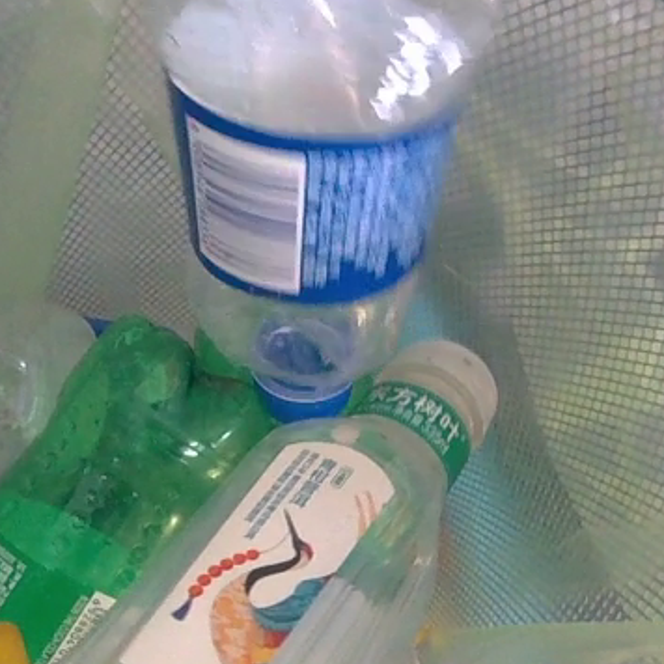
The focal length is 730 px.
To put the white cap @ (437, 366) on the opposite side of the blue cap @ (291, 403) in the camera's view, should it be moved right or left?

left

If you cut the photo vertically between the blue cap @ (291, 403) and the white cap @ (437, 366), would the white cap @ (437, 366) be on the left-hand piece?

no

